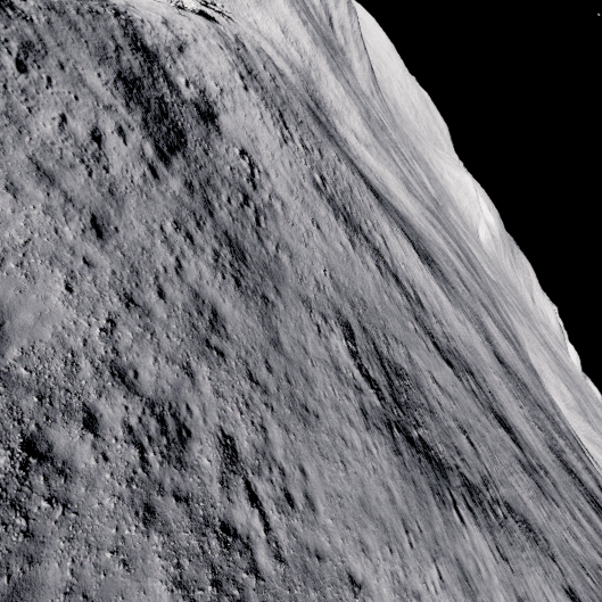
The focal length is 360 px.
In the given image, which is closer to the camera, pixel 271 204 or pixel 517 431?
pixel 271 204

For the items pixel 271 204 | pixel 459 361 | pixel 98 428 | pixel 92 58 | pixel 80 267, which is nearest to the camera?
pixel 98 428

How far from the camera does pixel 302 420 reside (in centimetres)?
1161

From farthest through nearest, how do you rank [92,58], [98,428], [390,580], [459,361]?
[459,361], [92,58], [390,580], [98,428]

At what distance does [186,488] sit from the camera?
24.6 ft

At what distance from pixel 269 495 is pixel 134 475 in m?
3.48

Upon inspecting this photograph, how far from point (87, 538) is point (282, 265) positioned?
12556 millimetres

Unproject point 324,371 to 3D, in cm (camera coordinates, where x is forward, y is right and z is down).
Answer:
(1443, 93, 279)

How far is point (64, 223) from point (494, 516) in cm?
2212

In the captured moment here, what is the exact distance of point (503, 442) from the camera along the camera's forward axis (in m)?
28.1

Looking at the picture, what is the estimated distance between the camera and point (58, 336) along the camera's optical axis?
7.31 metres

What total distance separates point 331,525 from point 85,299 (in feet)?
28.1

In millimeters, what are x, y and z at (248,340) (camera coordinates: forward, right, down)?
(11897, -1729, 1305)

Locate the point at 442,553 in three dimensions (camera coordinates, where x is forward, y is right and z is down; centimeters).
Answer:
(1297, 498, 895)

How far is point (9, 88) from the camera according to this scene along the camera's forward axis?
9.92 m

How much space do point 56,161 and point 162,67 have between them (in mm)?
11287

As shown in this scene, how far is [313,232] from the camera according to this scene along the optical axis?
22.0 metres

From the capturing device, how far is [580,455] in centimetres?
6440

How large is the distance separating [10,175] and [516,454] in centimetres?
3451

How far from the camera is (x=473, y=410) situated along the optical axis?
26880 mm

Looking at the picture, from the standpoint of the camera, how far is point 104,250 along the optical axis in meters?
9.38

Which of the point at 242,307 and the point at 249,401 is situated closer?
the point at 249,401

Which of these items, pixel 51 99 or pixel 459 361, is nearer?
pixel 51 99
